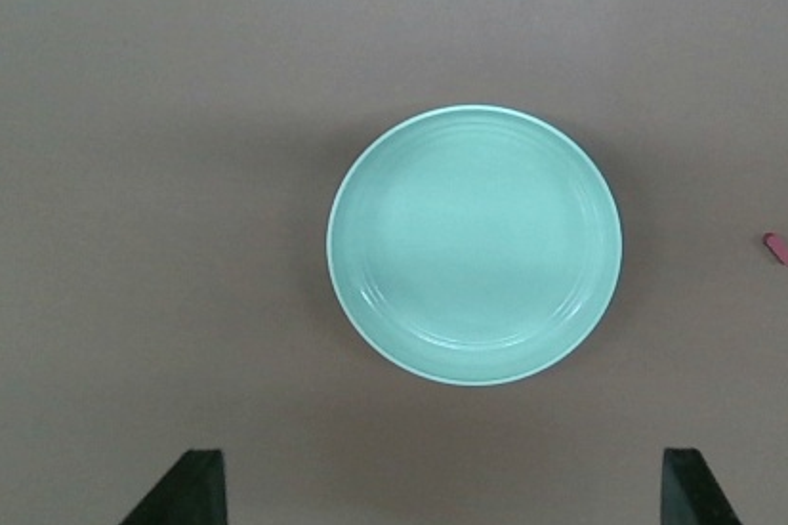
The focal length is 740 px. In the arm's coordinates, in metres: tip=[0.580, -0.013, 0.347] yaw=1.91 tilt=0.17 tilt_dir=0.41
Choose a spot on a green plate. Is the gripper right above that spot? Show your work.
Green plate: at (476, 235)
Going straight down, the gripper lands at: (469, 145)
Error right in the picture ≈ 0.002 m
Error up in the picture ≈ -0.064 m
Picture right, in the arm's axes = (cos(yaw), sin(yaw)) = (cos(1.91), sin(1.91)) = (-0.333, 0.943)
Picture up, in the arm's axes = (-sin(yaw), cos(yaw)) = (-0.943, -0.333)
Move = error right * picture right + error up * picture up = 0.002 * (-0.333, 0.943) + (-0.064) * (-0.943, -0.333) = (0.060, 0.023) m
Goal = tip + move = (0.580, -0.013) + (0.060, 0.023) = (0.640, 0.010) m
Distance to move = sqrt(0.060^2 + 0.023^2) = 0.064 m
Lined up (within 0.02 m)? 0.064 >= 0.02, so no
